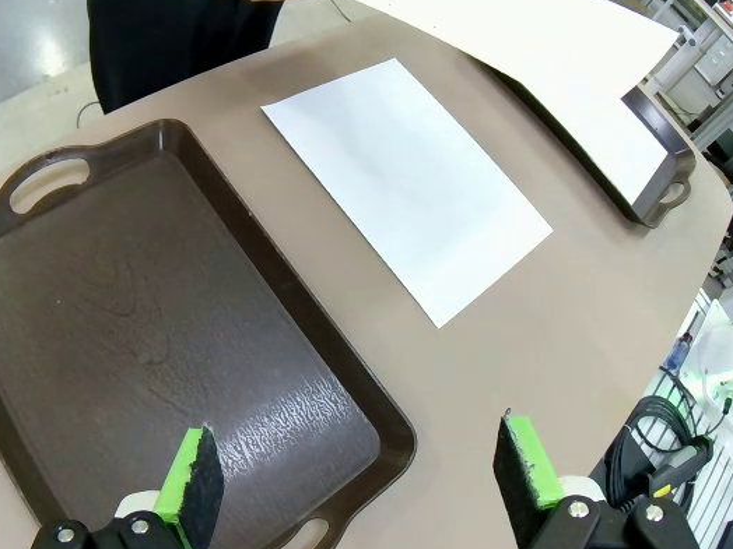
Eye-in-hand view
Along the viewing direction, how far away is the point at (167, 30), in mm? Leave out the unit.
626
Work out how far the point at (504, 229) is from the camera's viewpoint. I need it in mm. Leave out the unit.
552
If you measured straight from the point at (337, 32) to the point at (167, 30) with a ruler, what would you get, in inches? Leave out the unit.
9.8
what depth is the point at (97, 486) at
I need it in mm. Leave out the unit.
326
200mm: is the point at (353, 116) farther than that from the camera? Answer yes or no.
Yes
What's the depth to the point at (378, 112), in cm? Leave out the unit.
56.6
